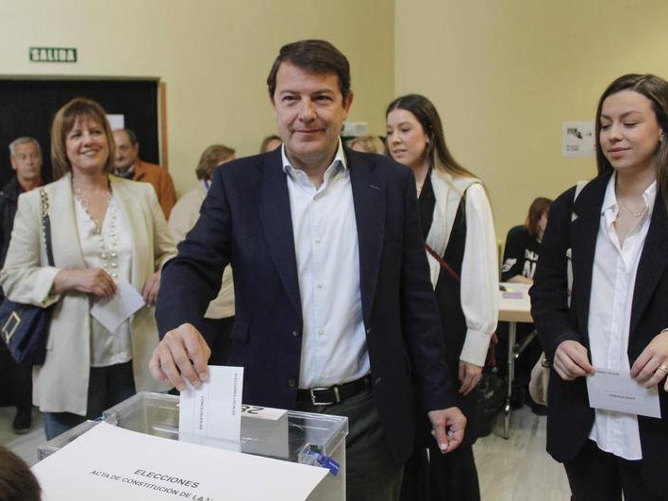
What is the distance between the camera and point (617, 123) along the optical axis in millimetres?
1638

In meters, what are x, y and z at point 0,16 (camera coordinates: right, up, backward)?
(-2.38, 1.67, -4.42)

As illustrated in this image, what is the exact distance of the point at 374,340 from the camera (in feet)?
4.73

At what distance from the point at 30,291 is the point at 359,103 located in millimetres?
4019

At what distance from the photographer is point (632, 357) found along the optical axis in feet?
5.24

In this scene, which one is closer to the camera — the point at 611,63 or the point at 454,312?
the point at 454,312

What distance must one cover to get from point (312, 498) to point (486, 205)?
60.7 inches

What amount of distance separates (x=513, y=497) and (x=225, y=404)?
2.58 meters

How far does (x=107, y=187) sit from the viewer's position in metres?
2.47

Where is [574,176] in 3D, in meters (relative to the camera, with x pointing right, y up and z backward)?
(2.24, 0.69, -5.76)

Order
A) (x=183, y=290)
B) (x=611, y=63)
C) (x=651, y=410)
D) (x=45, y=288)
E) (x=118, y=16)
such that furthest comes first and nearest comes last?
(x=611, y=63) > (x=118, y=16) > (x=45, y=288) > (x=651, y=410) > (x=183, y=290)

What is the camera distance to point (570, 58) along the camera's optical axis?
5.65 metres

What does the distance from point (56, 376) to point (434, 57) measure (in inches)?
193

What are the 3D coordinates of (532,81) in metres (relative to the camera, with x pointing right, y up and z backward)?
(1.86, 1.58, -5.78)

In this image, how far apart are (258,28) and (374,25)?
4.17 feet

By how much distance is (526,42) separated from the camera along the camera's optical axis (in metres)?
5.75

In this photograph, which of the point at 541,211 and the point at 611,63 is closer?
the point at 541,211

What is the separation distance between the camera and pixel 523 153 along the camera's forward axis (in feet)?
19.3

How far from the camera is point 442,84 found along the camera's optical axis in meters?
6.05

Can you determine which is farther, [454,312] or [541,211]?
[541,211]

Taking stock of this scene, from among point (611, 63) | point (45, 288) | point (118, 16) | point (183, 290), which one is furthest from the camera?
point (611, 63)

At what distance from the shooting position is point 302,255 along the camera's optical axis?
1454 mm

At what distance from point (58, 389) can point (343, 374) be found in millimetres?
1301
